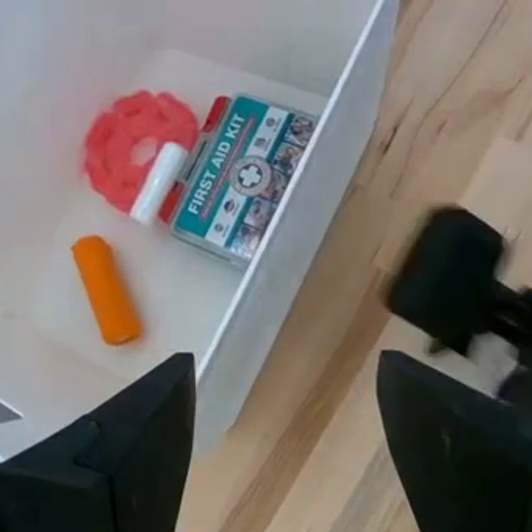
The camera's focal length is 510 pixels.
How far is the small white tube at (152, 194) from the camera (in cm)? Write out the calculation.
Physical size ≈ 7.7 cm
Opposite edges: (139, 222), (178, 145)
Size in pixels = √((178 − 139)² + (222 − 145)²) = 86 px
Distance = focal length × physical size / size in pixels = 510 × 7.7 / 86 = 45.7 cm
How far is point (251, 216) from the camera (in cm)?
42.5
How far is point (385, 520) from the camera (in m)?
0.39
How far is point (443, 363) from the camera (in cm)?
40.7
